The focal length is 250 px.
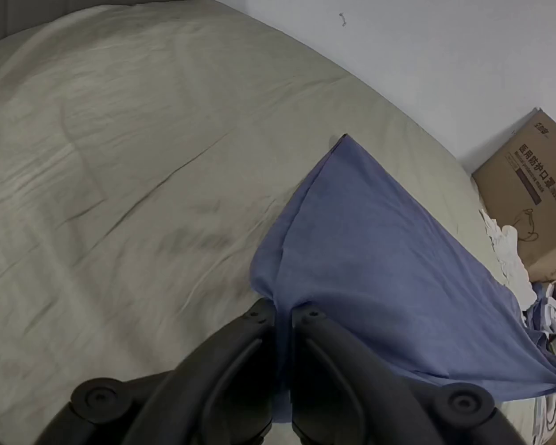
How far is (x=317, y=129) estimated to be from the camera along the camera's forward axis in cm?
43.8

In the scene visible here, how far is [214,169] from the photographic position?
11.03 inches

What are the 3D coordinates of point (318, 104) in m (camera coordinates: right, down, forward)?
(0.089, -0.259, 0.508)

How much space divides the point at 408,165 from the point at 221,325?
56.5cm

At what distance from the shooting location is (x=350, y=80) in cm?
76.7

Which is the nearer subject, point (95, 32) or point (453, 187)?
point (95, 32)

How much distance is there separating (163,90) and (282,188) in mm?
230

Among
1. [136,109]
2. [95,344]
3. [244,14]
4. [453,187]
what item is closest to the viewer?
[95,344]

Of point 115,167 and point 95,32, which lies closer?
point 115,167

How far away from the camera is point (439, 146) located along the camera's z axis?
872 millimetres

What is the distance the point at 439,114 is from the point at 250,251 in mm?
1061

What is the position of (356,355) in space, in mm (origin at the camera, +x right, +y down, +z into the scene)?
(24, 42, 70)

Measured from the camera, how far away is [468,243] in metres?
0.511

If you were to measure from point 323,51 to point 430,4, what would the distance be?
18.87 inches

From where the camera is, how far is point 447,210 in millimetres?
537

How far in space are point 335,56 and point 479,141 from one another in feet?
2.534

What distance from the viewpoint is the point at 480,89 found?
715 mm

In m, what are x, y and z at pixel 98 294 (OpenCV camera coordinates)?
(-0.139, 0.060, 0.161)

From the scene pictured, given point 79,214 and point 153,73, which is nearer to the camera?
point 79,214

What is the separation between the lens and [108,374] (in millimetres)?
134

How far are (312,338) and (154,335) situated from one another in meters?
0.144

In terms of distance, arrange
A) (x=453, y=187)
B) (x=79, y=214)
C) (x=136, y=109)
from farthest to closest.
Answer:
(x=453, y=187) → (x=136, y=109) → (x=79, y=214)

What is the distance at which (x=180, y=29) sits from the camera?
0.445m
